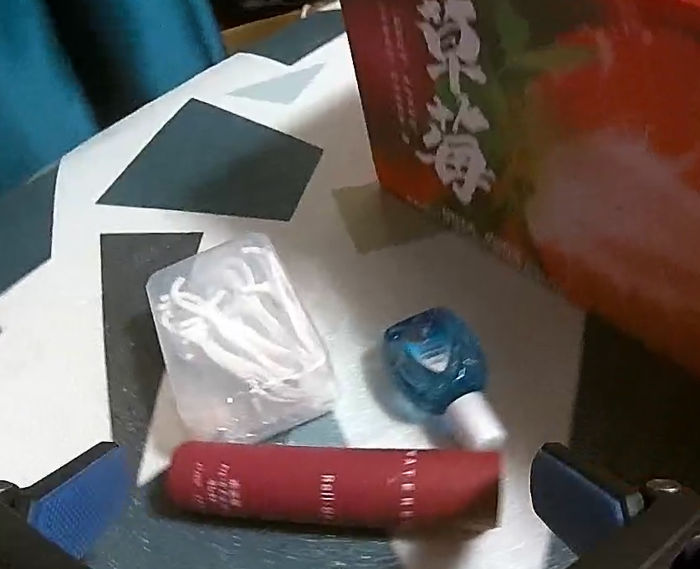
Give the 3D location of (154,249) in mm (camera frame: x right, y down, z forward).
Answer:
(-95, -17, 295)

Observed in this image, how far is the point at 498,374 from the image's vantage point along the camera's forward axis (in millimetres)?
213

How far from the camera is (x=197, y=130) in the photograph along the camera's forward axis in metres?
0.37

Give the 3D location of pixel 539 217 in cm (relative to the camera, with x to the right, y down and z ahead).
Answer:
(6.7, -2.4, 21.4)

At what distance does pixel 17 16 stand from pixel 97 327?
0.769 feet

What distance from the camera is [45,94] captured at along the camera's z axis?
38.1 cm

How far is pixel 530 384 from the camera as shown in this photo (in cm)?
20.8

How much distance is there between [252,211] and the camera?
301mm

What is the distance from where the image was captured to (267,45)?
0.45m

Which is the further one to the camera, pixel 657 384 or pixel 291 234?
pixel 291 234

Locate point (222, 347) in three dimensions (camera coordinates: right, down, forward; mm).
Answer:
(-45, 22, 218)

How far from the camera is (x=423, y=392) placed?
0.20m

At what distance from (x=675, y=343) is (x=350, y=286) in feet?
0.42

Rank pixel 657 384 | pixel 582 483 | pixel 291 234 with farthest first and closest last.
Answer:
pixel 291 234 → pixel 657 384 → pixel 582 483

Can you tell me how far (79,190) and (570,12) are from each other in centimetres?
30.4

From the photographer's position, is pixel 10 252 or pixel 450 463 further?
pixel 10 252

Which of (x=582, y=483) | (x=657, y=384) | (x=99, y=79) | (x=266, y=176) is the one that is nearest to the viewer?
(x=582, y=483)

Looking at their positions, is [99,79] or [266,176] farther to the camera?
[99,79]

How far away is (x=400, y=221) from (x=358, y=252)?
0.083 ft

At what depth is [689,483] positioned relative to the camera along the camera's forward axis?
0.17 m

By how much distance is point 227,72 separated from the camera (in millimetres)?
425

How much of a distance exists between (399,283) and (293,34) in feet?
0.94

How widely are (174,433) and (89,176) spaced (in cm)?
21.1
